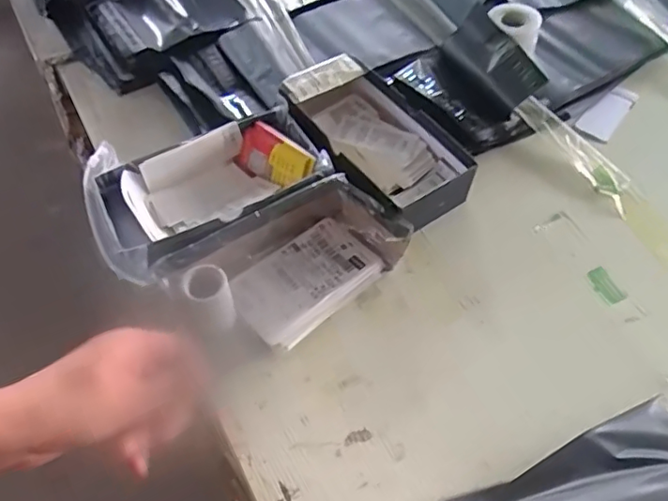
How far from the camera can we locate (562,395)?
510mm

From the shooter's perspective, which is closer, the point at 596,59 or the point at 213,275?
the point at 213,275

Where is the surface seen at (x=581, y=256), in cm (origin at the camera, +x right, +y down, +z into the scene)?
(25.3, 0.6, 59.4)

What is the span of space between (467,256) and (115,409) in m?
0.379

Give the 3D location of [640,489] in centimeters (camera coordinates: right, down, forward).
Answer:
(22.4, 17.5, 42.4)

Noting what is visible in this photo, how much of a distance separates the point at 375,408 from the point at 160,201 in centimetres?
31.7

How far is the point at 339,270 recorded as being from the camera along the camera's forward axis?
576mm

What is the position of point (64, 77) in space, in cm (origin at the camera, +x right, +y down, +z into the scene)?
(-35.6, -22.8, 76.4)

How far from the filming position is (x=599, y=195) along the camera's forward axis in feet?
2.090

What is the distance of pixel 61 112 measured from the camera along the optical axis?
76.3cm

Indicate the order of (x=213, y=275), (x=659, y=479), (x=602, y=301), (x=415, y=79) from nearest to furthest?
1. (x=659, y=479)
2. (x=213, y=275)
3. (x=602, y=301)
4. (x=415, y=79)

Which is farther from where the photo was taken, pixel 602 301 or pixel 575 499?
pixel 602 301

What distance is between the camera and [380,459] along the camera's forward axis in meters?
0.481

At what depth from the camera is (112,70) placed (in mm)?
764

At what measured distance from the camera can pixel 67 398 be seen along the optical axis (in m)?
0.327

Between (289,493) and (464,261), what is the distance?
0.928 feet

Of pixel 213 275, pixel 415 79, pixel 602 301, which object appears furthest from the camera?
pixel 415 79

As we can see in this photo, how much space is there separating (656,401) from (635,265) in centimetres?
15.5

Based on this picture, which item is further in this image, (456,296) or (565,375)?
(456,296)

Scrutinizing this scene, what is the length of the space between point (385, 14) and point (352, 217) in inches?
14.08

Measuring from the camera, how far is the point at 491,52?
0.697m

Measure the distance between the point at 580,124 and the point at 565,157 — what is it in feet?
0.243

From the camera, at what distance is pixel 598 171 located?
2.146 feet
